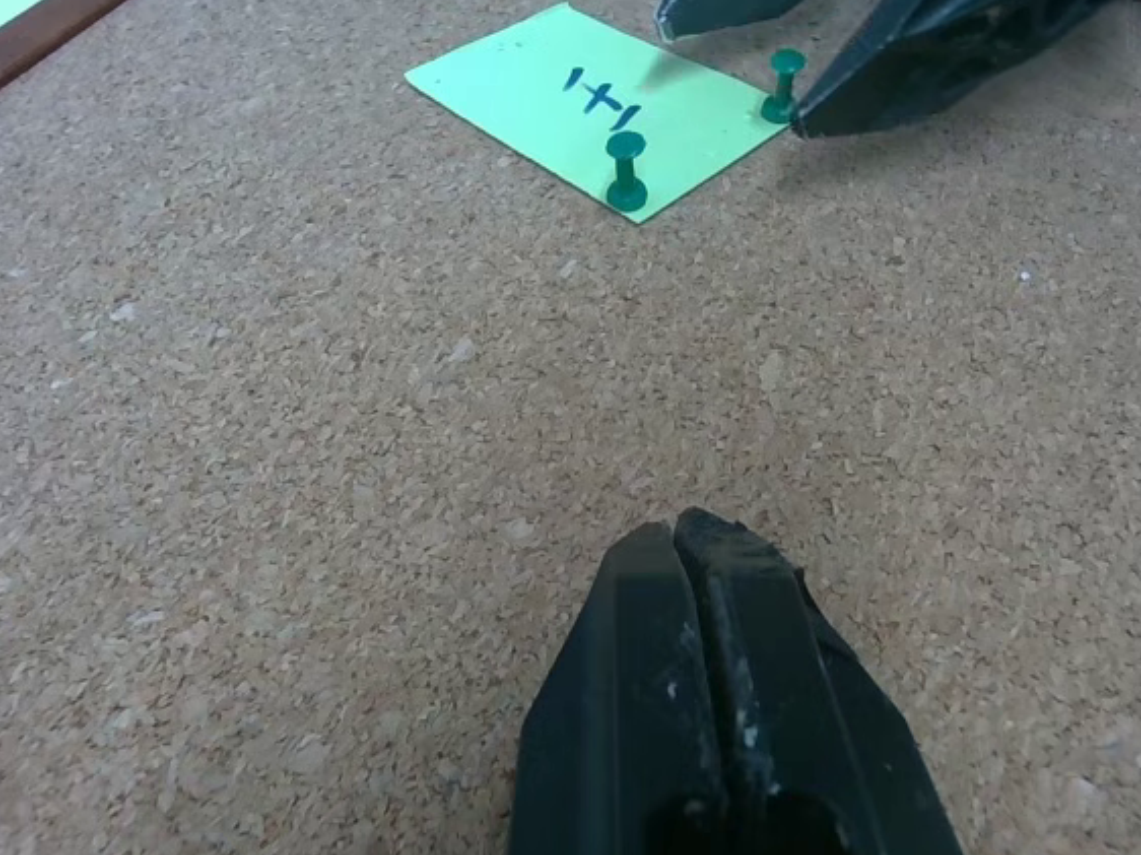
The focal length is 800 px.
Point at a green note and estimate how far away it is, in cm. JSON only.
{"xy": [553, 84], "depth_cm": 17.3}
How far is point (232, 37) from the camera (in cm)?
19.1
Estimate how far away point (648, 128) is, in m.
0.16
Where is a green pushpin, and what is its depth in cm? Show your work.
Position in the image: (628, 191)
Edge pixels: (626, 133), (626, 210)
Size in the image = 210 - 133 = 77 px
Real size ≈ 1.3 cm
Depth = focal length * real size / size in the image = 800 * 1.3 / 77 = 13.5 cm
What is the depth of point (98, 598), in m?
0.10
